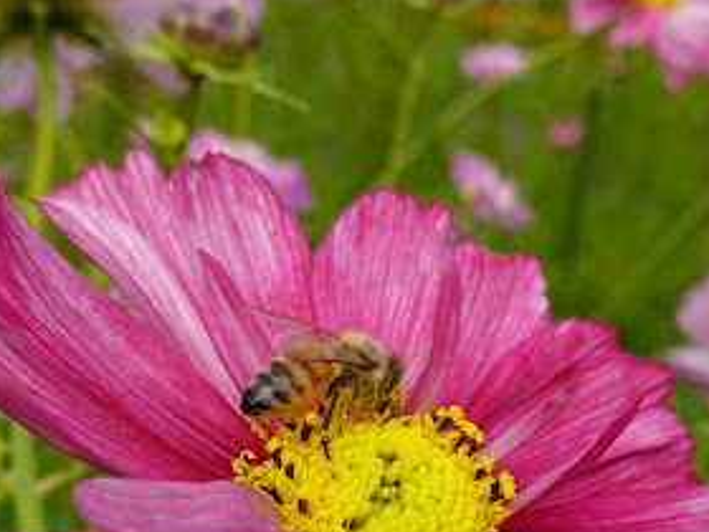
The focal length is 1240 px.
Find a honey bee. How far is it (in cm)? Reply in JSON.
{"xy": [320, 373], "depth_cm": 8.7}
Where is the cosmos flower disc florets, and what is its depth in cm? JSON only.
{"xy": [388, 518], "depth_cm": 8.0}
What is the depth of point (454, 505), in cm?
8.1
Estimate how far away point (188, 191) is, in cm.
8.9
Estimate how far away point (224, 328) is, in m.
0.086
